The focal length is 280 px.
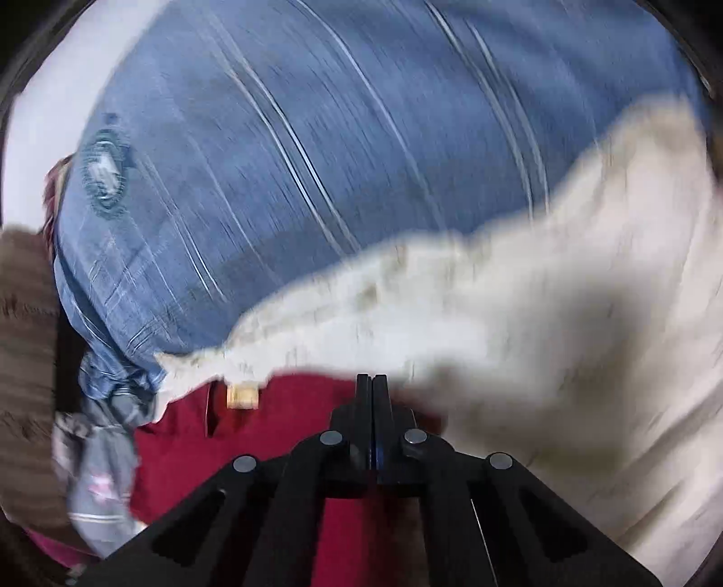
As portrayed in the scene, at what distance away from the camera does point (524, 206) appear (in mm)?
156

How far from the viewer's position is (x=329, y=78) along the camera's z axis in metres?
0.137

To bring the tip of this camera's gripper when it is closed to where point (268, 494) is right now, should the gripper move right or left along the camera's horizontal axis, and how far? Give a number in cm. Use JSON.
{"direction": "left", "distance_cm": 3.0}

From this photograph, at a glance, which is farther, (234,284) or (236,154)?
(234,284)

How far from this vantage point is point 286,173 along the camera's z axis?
0.184m

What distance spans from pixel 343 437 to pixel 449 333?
10.7 cm

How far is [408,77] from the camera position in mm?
126

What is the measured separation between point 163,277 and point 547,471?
1.277 feet

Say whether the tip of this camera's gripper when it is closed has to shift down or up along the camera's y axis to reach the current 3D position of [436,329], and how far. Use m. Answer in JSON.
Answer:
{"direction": "up", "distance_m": 0.023}

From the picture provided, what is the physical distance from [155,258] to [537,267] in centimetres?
37.9

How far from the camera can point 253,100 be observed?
15.3 centimetres

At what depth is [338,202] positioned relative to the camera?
189 millimetres

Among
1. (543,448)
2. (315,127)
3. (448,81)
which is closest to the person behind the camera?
(543,448)

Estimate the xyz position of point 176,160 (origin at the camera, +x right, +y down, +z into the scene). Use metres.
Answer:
(-0.180, -0.141, 0.191)

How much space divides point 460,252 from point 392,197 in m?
0.060

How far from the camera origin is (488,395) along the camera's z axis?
5.10 inches

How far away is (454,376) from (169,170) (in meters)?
0.303

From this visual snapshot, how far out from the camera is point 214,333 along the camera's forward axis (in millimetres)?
302

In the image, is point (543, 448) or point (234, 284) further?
point (234, 284)

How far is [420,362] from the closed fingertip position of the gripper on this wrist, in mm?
51

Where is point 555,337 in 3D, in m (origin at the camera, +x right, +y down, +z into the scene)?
(0.100, 0.015, 0.123)

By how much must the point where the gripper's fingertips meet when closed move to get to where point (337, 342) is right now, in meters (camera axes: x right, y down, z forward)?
(-0.024, -0.011, 0.088)

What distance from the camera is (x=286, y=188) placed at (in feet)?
0.624

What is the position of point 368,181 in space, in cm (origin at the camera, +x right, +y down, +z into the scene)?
(0.1, -8.6, 17.5)

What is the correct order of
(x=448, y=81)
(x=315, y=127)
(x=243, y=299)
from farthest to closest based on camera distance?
(x=243, y=299) > (x=315, y=127) > (x=448, y=81)

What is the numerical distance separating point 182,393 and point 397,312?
317mm

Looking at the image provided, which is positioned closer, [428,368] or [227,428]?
[428,368]
